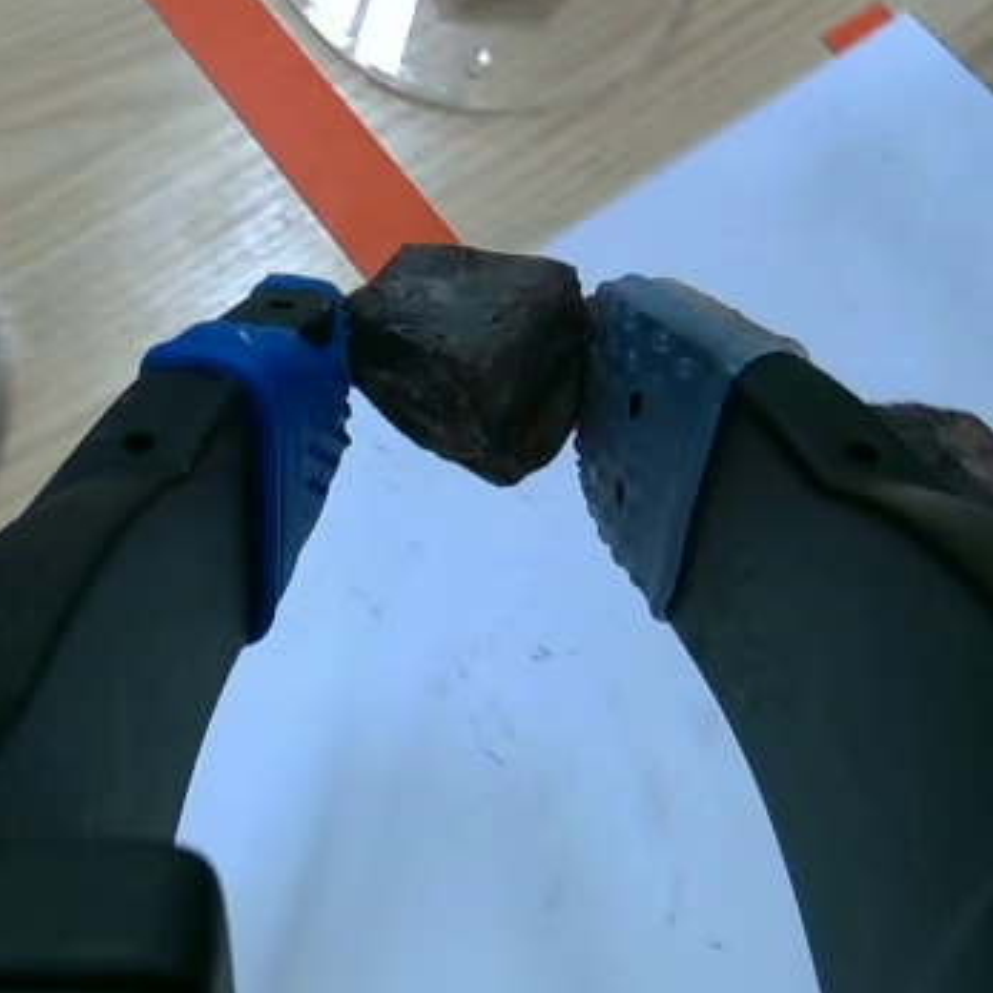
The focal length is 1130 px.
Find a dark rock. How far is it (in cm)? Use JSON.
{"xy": [465, 339], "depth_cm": 13.8}
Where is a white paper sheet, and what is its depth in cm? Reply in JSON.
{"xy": [473, 782], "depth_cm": 17.5}
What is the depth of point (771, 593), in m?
0.109
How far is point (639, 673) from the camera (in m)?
0.183
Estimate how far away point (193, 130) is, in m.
0.220
